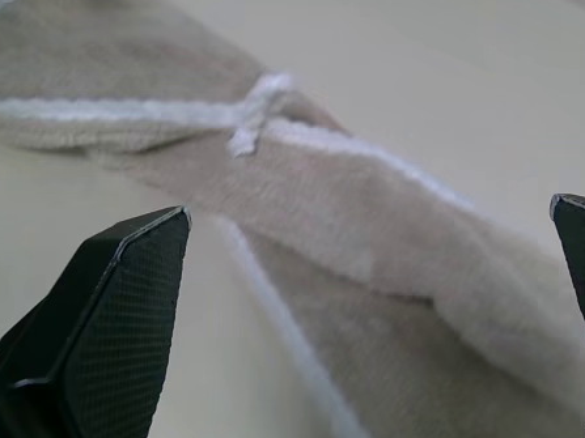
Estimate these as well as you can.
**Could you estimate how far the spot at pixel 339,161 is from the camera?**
Approx. 26.6 centimetres.

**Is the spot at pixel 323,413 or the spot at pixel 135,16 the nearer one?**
The spot at pixel 323,413.

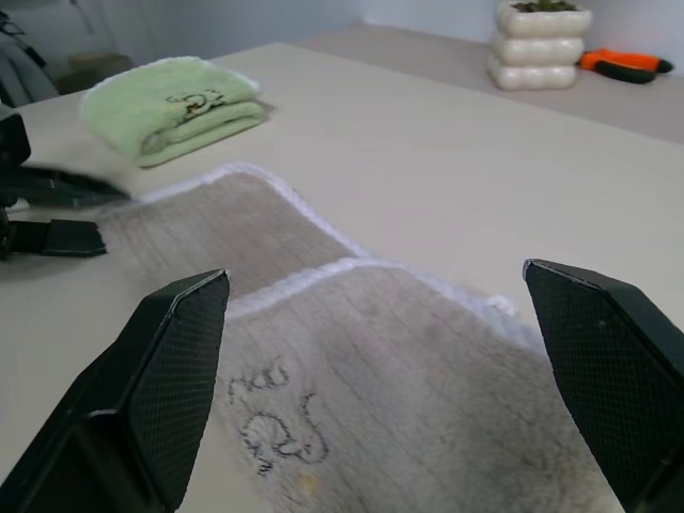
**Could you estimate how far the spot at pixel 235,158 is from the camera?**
Approx. 40.6 centimetres.

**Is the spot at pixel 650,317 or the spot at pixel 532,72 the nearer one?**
The spot at pixel 650,317.

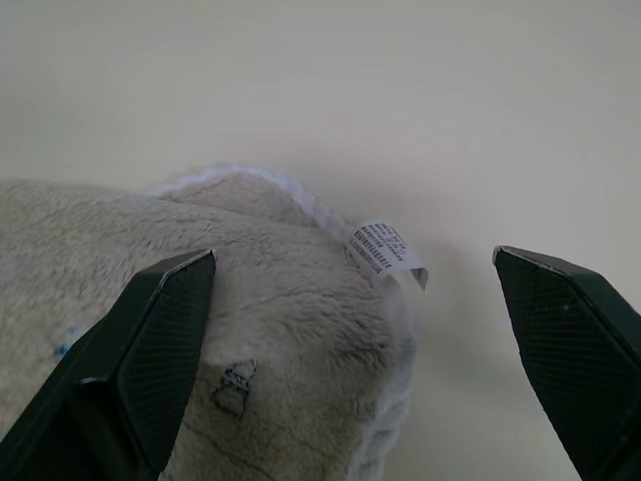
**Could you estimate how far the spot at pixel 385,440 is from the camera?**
Approx. 8.9 centimetres.

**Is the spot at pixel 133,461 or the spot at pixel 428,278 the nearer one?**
The spot at pixel 133,461.

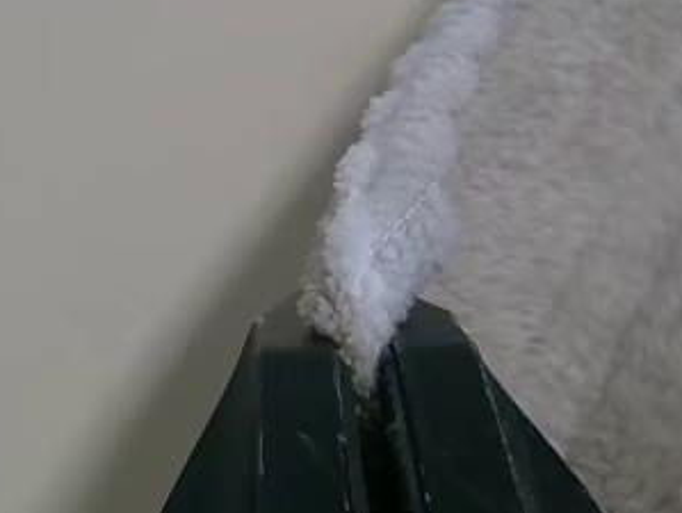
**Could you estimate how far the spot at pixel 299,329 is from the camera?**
Approx. 8.0 centimetres.

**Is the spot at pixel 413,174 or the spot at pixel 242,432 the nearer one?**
The spot at pixel 242,432.

